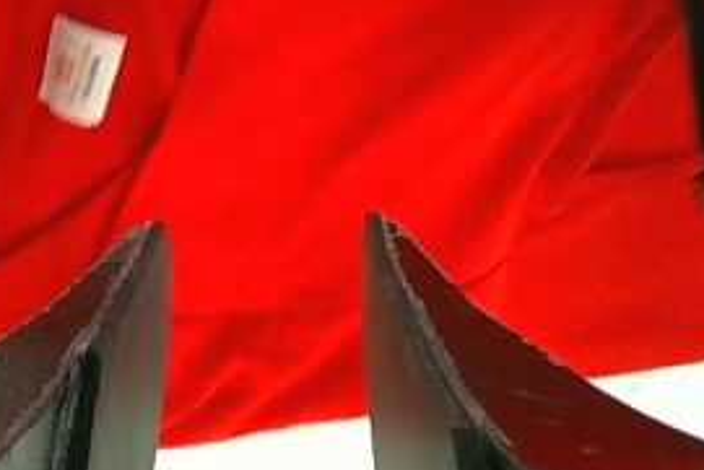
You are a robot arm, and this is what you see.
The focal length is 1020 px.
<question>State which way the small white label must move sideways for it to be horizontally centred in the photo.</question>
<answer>right</answer>
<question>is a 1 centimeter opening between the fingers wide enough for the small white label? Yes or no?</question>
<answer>no</answer>
